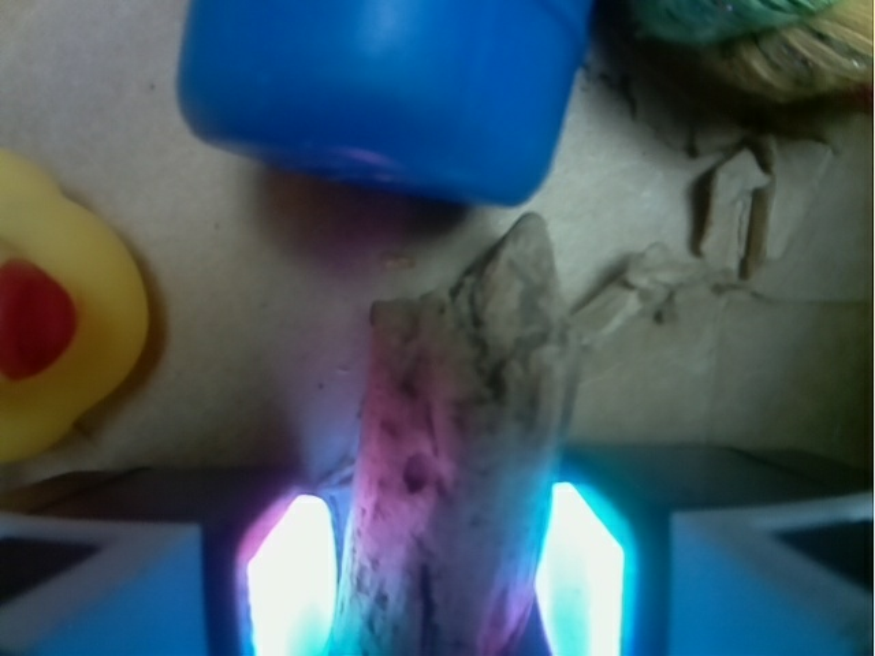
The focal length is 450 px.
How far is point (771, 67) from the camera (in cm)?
3.9
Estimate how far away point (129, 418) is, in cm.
5.7
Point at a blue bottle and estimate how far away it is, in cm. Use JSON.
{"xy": [435, 99], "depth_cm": 2.8}
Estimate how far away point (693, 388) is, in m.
0.06
